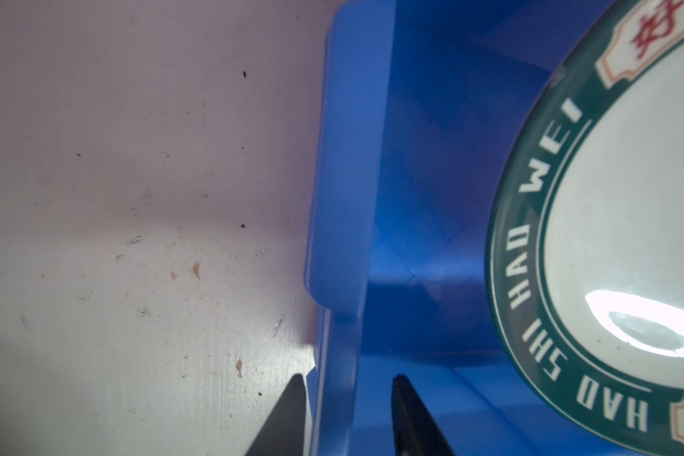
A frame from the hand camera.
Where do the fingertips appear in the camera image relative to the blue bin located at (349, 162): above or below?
below

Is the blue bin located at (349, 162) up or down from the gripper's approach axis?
up

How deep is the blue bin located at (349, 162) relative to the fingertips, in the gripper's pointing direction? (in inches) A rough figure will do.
1

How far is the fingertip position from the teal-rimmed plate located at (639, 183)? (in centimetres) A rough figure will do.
13

